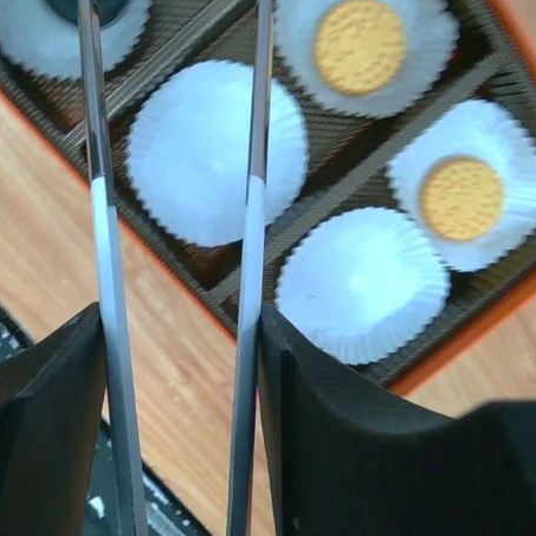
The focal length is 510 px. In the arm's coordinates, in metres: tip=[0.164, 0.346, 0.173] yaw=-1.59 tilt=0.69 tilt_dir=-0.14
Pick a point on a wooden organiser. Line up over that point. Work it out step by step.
Wooden organiser: at (201, 24)
Where the gripper would land: (170, 248)
Error right in the image: about 0.015 m
Error up in the image: about 0.104 m
Image right, in the arm's axes = (cos(yaw), sin(yaw)) = (cos(-1.59), sin(-1.59)) = (-0.019, -1.000)
Image up, in the arm's axes = (-sin(yaw), cos(yaw)) = (1.000, -0.019)
Move = error right * image right + error up * image up = 0.015 * (-0.019, -1.000) + 0.104 * (1.000, -0.019) = (0.104, -0.017) m
Goal = tip + move = (0.164, 0.346) + (0.104, -0.017) = (0.268, 0.329) m
Length of the move = sqrt(0.104^2 + (-0.017)^2) = 0.105 m
Lined up to begin with (within 0.02 m)? 0.105 >= 0.02, so no
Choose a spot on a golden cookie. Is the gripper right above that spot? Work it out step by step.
Golden cookie: at (359, 45)
Where the gripper would land: (170, 248)
Error right in the image: about 0.100 m
Error up in the image: about 0.103 m
Image right, in the arm's axes = (cos(yaw), sin(yaw)) = (cos(-1.59), sin(-1.59)) = (-0.019, -1.000)
Image up, in the arm's axes = (-sin(yaw), cos(yaw)) = (1.000, -0.019)
Move = error right * image right + error up * image up = 0.100 * (-0.019, -1.000) + 0.103 * (1.000, -0.019) = (0.101, -0.102) m
Goal = tip + move = (0.164, 0.346) + (0.101, -0.102) = (0.265, 0.244) m
Length of the move = sqrt(0.101^2 + (-0.102)^2) = 0.144 m
Lined up (within 0.02 m)? 0.144 >= 0.02, so no
